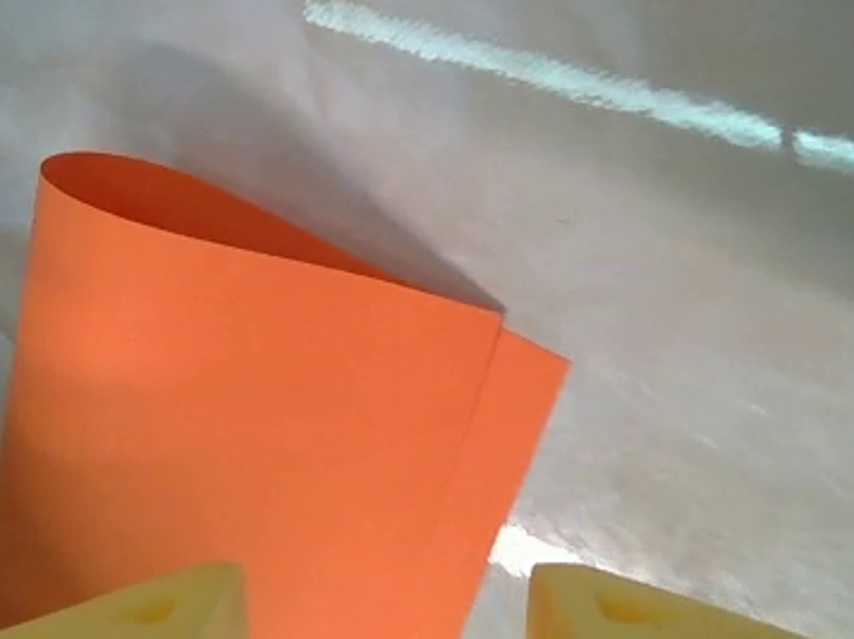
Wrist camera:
### The paper at 240,458: how far in front of the fingers, along the direction the hand points? No need to be exact.
5 centimetres.

### teleop check: sideways distance from claw to the paper at 240,458? No need to be exact.
2 centimetres to the left.

